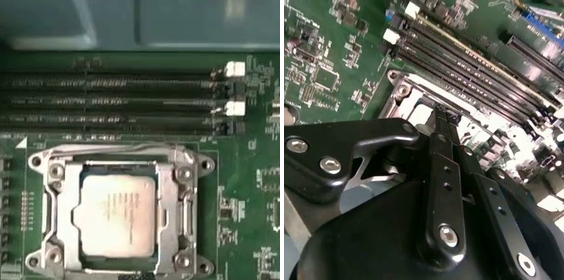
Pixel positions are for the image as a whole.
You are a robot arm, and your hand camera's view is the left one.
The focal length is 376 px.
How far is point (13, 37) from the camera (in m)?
0.21
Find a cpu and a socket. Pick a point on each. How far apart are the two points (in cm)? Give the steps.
Cpu: at (116, 214), depth ≈ 19.9 cm
Socket: at (179, 198), depth ≈ 20.2 cm
Gap across the image ≈ 3.5 cm
Depth gap = 20.2 − 19.9 = 0.3 cm
Straight-line distance = √(gap across the image² + depth gap²) = √(3.5² + 0.3²) = 3.5 cm
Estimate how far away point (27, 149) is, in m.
0.21
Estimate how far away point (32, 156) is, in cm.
20.9
